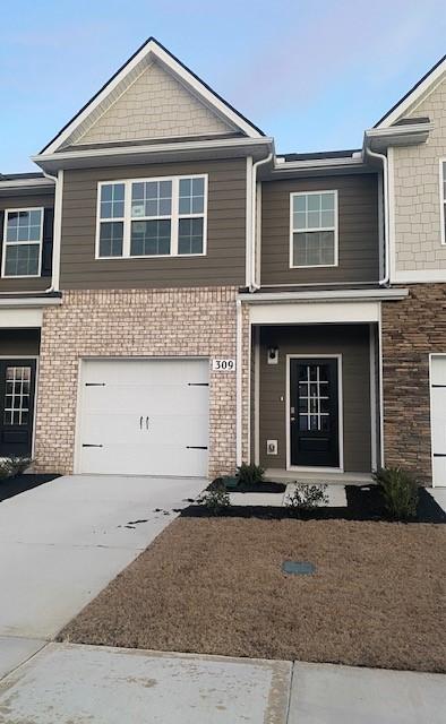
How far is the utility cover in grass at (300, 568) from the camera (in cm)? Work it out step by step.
Opposite edges: (282, 567), (315, 569)
Real span ≈ 30.7 cm
Span in pixels = √((315 - 282)² + (569 - 567)²) = 33 px
Focal length ≈ 550 px
Depth = focal length · real span / span in pixels = 550 · 30.7 / 33 = 511.7 cm
